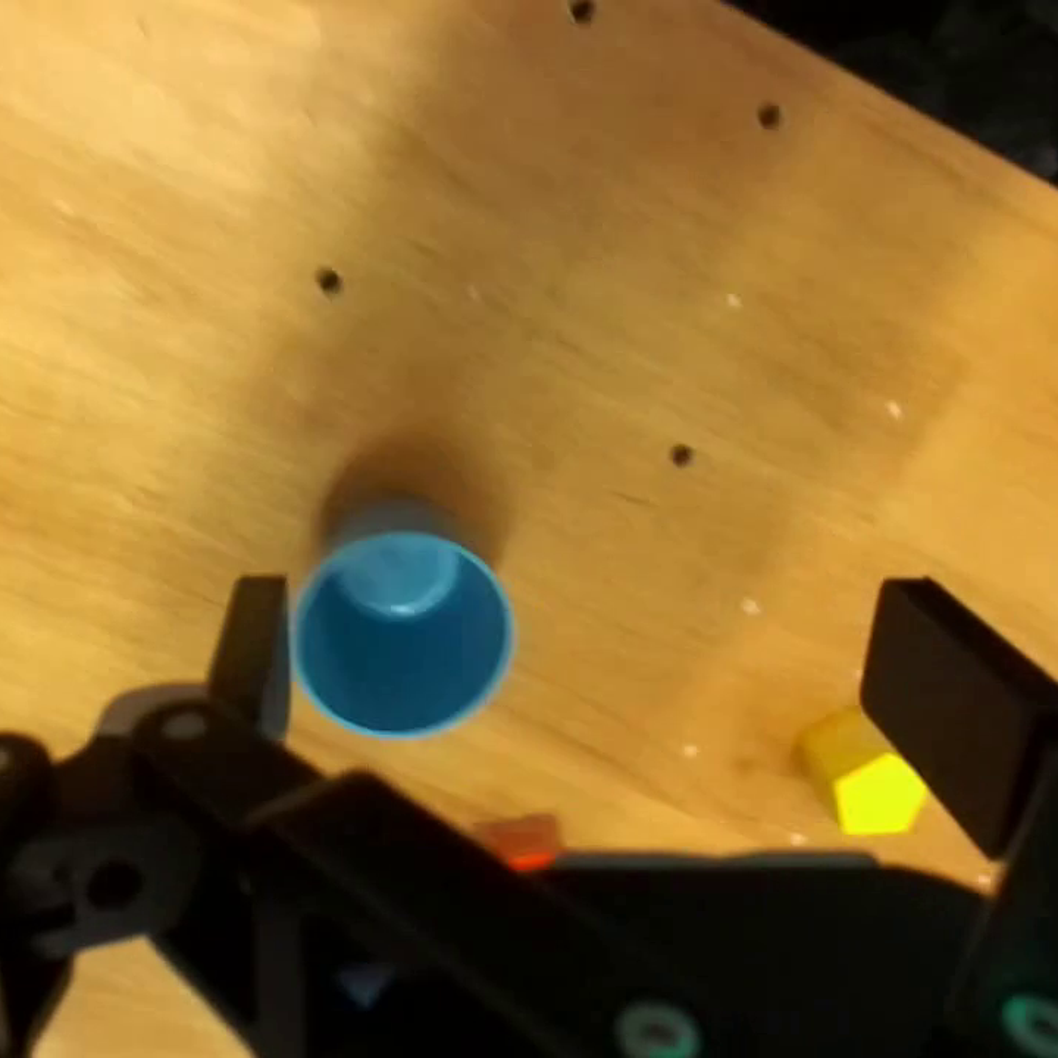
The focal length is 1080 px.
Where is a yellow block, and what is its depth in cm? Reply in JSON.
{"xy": [870, 788], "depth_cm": 47.2}
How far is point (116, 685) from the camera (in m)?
0.48
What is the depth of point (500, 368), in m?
0.44
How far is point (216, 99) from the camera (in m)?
0.41
